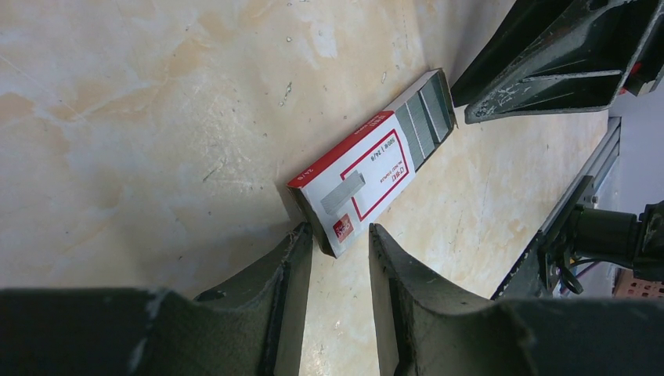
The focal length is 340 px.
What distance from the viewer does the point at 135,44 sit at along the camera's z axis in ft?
0.332

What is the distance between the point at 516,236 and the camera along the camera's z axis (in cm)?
33.1

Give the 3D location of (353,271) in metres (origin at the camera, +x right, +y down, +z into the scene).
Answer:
(0.008, 0.044, 0.179)

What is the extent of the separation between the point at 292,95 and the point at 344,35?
0.042 m

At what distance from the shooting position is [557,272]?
1.319ft

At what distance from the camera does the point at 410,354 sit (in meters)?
0.065

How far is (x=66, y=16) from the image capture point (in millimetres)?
90

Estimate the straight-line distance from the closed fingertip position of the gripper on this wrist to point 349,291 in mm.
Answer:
46

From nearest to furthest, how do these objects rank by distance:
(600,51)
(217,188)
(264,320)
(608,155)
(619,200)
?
1. (264,320)
2. (217,188)
3. (600,51)
4. (608,155)
5. (619,200)

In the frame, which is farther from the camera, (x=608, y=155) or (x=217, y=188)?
(x=608, y=155)

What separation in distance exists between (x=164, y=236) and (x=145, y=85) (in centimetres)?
4.9

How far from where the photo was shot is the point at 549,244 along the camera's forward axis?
0.378 m

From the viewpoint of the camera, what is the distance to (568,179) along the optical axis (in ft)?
1.423

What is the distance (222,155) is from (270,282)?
0.195 feet

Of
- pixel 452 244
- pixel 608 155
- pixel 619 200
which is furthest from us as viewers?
pixel 619 200

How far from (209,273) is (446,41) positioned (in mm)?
191

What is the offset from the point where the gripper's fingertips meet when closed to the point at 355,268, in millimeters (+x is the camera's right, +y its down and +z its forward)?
(9, 23, 30)

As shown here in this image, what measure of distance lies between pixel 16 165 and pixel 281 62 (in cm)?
9.0

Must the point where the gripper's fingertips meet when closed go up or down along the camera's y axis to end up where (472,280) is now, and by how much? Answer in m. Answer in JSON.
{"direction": "down", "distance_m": 0.056}

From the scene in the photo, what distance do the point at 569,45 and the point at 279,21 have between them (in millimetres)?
151

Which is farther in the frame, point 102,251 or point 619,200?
point 619,200

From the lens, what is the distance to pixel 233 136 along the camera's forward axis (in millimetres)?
126

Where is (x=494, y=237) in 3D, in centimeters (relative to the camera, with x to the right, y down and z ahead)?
(13.8, 4.4, 29.6)

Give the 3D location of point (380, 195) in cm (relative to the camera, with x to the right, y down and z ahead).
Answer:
(2.1, 0.4, 16.6)

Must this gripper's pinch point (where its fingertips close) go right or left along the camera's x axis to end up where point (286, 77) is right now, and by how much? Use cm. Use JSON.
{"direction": "left", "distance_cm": 2.1}

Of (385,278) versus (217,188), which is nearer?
(385,278)

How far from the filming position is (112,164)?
0.332ft
